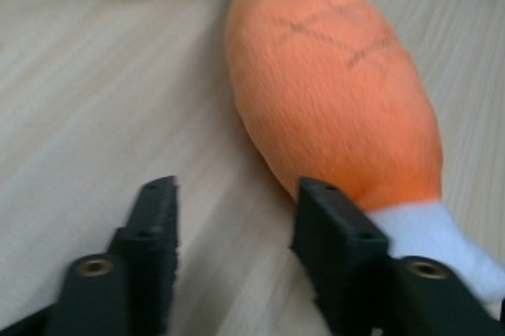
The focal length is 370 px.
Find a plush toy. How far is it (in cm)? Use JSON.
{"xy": [336, 111], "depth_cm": 12.0}
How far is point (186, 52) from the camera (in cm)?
18.3
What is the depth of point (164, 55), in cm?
17.9
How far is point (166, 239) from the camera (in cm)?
8.2
